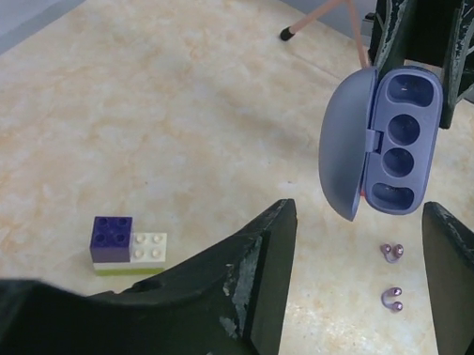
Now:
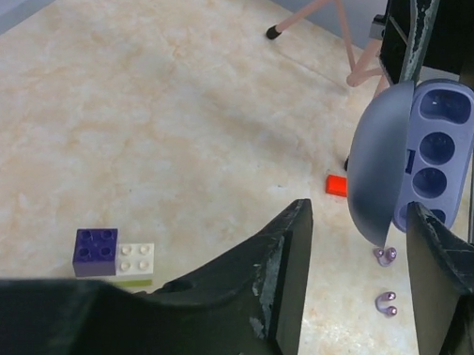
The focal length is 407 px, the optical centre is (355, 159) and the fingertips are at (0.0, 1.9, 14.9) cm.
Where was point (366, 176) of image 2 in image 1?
[337, 156]
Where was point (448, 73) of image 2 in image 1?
[430, 66]
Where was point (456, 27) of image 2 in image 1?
[440, 22]
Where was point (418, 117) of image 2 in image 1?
[385, 101]
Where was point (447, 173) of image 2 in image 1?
[413, 153]
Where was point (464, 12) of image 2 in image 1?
[446, 8]
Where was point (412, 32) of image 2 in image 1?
[386, 24]
